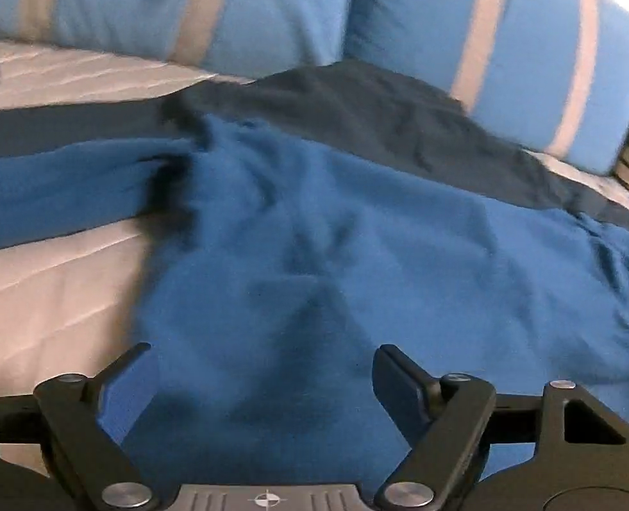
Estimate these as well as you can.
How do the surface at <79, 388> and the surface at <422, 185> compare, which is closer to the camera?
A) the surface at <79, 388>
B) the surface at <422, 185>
A)
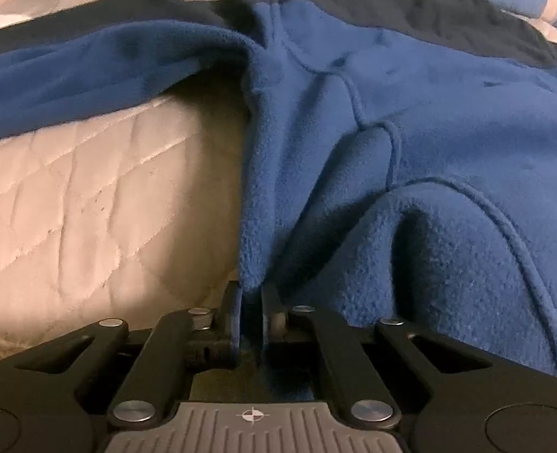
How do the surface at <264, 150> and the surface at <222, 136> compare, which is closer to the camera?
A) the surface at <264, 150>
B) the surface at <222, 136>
A)
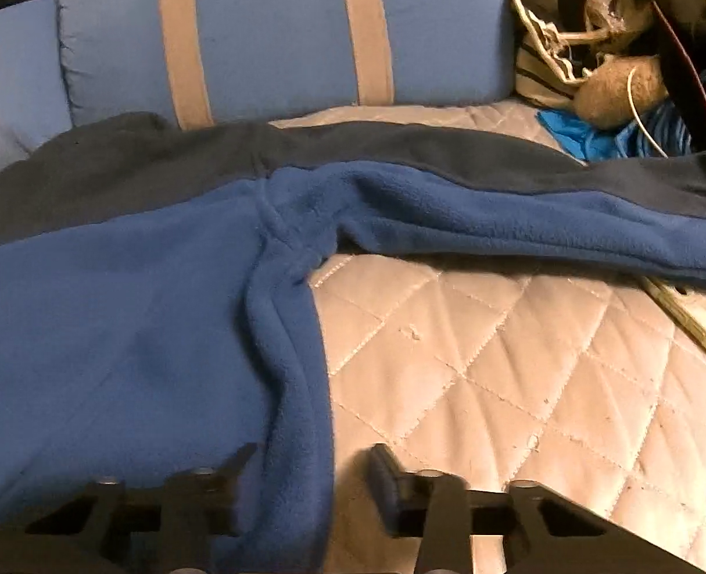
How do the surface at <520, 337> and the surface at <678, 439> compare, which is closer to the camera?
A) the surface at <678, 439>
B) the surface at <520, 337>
A)
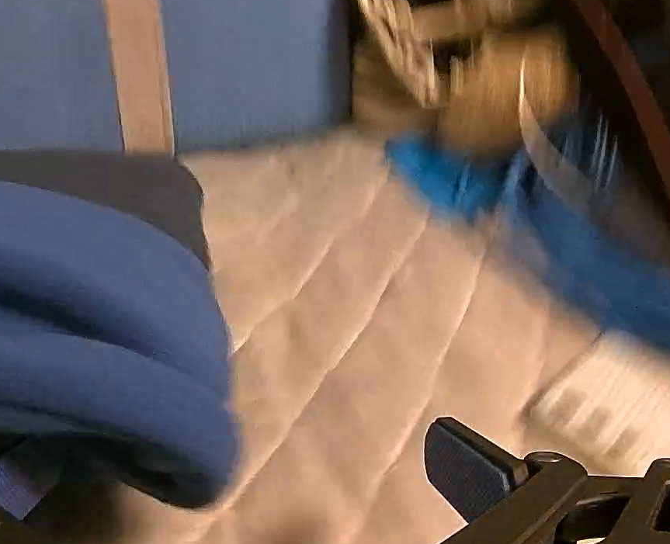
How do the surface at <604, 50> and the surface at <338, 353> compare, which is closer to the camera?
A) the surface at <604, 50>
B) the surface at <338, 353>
B)
